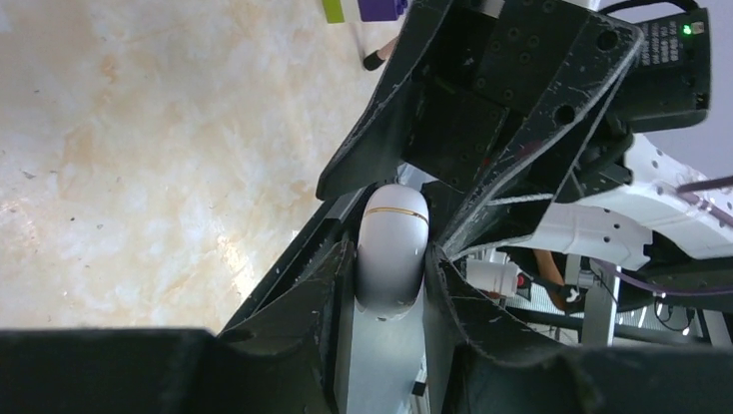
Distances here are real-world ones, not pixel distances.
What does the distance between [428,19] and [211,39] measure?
188 millimetres

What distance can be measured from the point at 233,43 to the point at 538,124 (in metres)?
0.254

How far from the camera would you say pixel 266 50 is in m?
0.370

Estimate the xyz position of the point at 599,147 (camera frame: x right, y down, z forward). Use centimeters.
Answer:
(16.3, -4.2, 29.2)

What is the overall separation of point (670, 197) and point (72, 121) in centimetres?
42.7

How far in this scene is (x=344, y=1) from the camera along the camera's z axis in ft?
1.433

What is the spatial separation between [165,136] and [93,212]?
0.066 m

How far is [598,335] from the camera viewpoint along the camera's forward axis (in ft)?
3.432

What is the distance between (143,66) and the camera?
0.265m

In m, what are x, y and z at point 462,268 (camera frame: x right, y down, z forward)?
(0.259, 0.165, 1.146)

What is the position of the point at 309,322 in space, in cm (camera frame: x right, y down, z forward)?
(-1.1, 2.2, 8.1)

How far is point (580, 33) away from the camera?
0.556 ft

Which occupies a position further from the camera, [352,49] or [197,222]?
[352,49]

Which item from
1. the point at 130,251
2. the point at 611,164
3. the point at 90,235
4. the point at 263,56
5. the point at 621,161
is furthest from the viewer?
the point at 263,56

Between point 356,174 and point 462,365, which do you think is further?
point 356,174

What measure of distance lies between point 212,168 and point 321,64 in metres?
0.188

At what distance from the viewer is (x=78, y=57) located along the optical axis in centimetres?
23.0

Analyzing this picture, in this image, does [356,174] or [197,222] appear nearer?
[356,174]

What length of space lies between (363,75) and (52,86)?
379mm

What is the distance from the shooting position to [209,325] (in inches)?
13.36

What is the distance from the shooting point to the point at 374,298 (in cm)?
13.2

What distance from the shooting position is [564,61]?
0.555ft

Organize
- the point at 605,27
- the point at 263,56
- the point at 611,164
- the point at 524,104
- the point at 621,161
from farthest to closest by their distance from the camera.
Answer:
the point at 263,56
the point at 621,161
the point at 611,164
the point at 524,104
the point at 605,27
